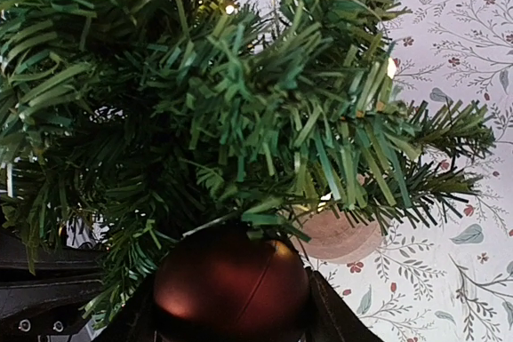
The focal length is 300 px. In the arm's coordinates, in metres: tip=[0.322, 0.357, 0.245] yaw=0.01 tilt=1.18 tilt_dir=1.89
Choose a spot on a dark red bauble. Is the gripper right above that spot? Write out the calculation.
Dark red bauble: pixel (229, 290)
Going straight down, the gripper lands at: (234, 287)
Offset right in the image ≈ 0.017 m
Offset up in the image ≈ -0.004 m
Image right, in the arm's axes = (cos(yaw), sin(yaw)) = (cos(0.01), sin(0.01)) = (1.000, 0.010)
Image up, in the arm's axes = (-sin(yaw), cos(yaw)) = (-0.010, 1.000)
Move = offset right × image right + offset up × image up = 0.017 × (1.000, 0.010) + (-0.004) × (-0.010, 1.000) = (0.017, -0.004) m
Goal = tip + move = (0.322, 0.357) + (0.017, -0.004) = (0.339, 0.353) m
Distance to move = √(0.017² + (-0.004)²) = 0.017 m
Lined up (within 0.02 m)? 0.017 < 0.02, so yes
